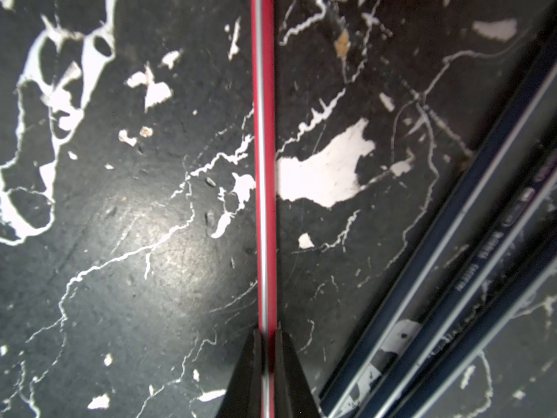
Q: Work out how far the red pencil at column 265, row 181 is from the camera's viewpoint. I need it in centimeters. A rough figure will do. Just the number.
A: 8
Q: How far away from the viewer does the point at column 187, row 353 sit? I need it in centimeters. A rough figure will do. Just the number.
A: 9
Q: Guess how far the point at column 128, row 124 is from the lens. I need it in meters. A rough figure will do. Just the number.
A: 0.08
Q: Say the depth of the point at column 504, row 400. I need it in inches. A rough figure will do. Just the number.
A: 4
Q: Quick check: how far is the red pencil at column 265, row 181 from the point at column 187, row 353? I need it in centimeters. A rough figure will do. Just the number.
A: 7
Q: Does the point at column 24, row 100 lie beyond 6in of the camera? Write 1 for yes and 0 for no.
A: 0
